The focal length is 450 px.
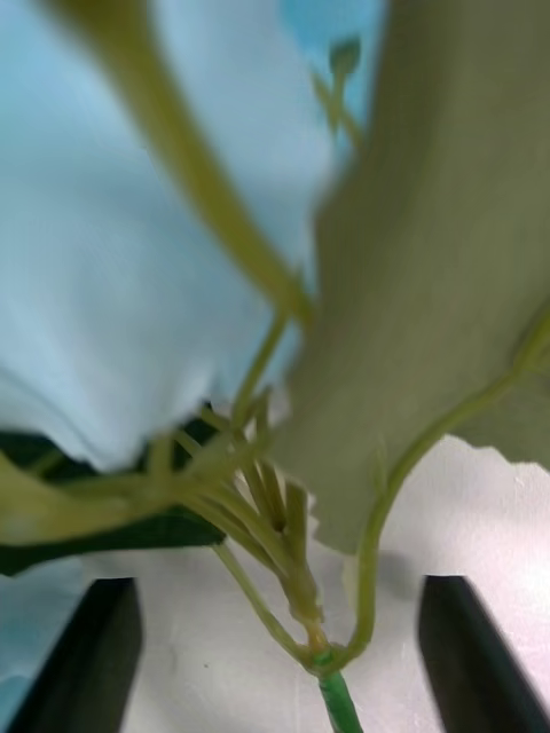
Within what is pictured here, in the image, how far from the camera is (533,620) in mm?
107

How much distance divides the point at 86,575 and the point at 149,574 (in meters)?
0.017

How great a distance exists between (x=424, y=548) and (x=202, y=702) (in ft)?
0.226

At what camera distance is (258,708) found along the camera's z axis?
4.42 inches

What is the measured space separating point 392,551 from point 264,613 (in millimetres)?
36

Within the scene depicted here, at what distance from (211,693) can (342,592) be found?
4.3 cm

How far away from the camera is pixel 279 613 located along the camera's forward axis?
0.112 meters

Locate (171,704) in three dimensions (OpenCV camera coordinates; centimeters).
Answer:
(-2.5, 8.6, 11.4)

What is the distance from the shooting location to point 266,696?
11.2 cm

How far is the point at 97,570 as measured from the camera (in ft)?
0.378

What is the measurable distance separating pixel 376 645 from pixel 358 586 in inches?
0.59

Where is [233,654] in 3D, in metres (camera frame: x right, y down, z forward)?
(-0.009, 0.073, 0.113)

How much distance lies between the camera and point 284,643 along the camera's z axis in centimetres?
11.1

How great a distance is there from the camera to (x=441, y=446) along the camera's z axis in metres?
0.109

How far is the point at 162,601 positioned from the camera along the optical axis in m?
0.115

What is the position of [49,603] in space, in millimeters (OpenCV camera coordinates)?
(-57, 61, 115)

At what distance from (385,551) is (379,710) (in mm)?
40

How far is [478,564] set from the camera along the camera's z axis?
10.8cm
